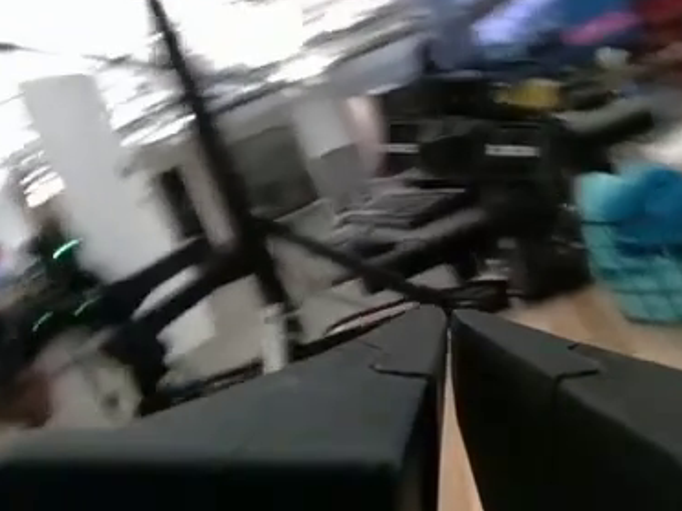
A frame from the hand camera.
I'm trying to figure out if point [440, 81] or point [235, 229] is closer to the camera. Which?
Point [440, 81]
I'm trying to figure out if point [635, 284] or point [143, 354] is closer to the camera. Which?
Point [635, 284]
I'm trying to figure out if point [616, 138] or point [673, 248] is closer to the camera. Which?
Point [673, 248]
Quick one: depth of point [252, 200], in cm? Spell it out.
Eighty-two centimetres
How far do you reckon point [616, 138] is from point [673, 248], in cm? Spell it out.
Seventy-three centimetres
